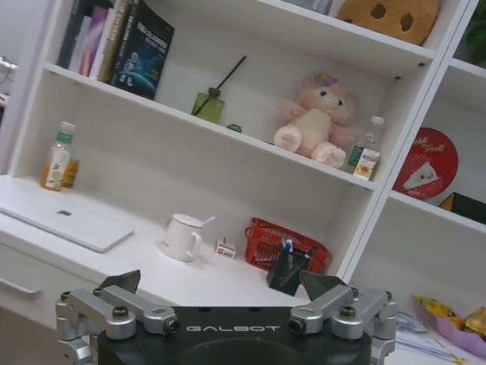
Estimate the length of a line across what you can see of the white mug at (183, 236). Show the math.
Actual size ≈ 10.7 cm
Endpoints: (174, 259), (192, 217)
Size in pixels = √((192 - 174)² + (259 - 217)²) = 46 px
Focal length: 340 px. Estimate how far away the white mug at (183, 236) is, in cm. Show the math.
Distance = focal length · actual size / size in pixels = 340 · 10.7 / 46 = 79.1 cm
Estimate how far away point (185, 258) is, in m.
0.81
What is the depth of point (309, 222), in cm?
110.5
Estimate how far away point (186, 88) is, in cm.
109.6
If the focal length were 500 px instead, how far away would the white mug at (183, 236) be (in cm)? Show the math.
Distance = focal length · actual size / size in pixels = 500 · 10.7 / 46 = 116.3 cm
